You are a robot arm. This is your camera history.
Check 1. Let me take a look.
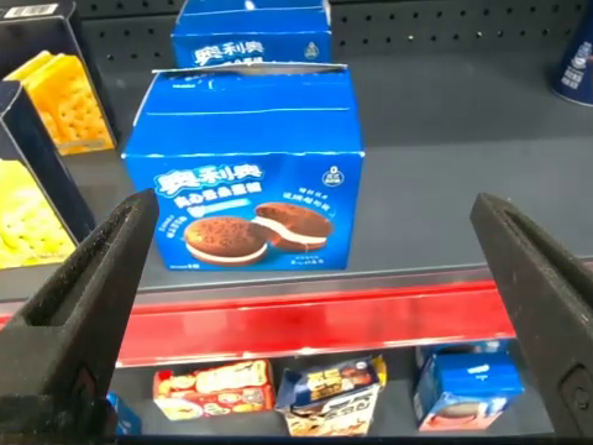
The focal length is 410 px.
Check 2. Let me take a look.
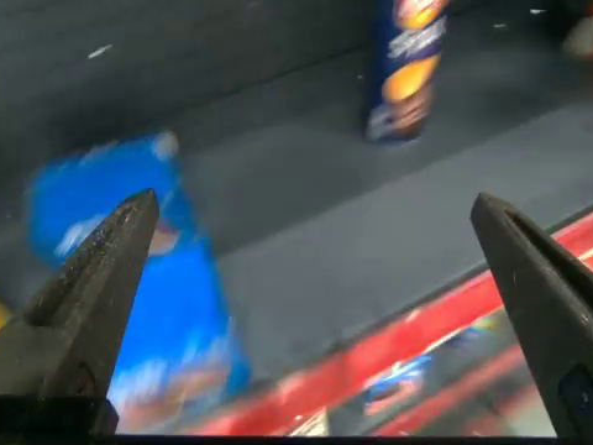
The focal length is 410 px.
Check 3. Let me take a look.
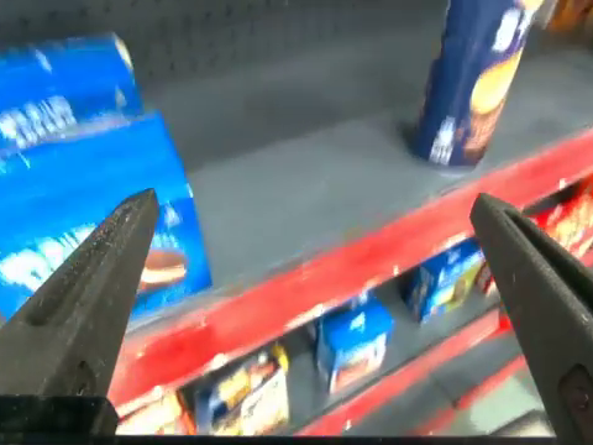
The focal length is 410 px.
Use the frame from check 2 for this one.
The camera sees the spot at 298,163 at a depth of 434 mm.
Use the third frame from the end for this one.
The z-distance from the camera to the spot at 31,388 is 64 mm.
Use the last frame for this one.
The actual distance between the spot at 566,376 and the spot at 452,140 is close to 259 mm.
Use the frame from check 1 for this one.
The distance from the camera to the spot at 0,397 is 62 mm.
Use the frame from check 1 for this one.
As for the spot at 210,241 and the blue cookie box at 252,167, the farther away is the spot at 210,241.
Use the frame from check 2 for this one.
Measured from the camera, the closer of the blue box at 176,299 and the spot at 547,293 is the spot at 547,293.
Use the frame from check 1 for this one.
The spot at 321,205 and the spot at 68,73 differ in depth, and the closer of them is the spot at 321,205.
